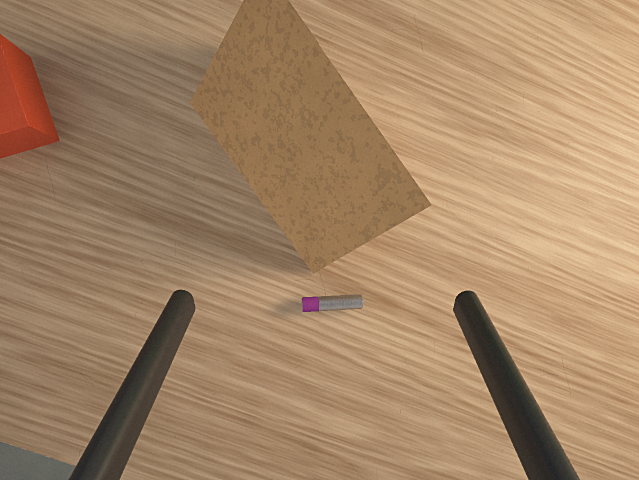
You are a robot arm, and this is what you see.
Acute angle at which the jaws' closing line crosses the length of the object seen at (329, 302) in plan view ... 2 deg
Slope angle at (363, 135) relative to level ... 50 deg
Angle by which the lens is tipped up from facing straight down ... 6 deg
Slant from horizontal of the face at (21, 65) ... 90 deg
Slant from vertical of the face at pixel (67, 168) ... 90 deg
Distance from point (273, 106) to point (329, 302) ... 135 mm
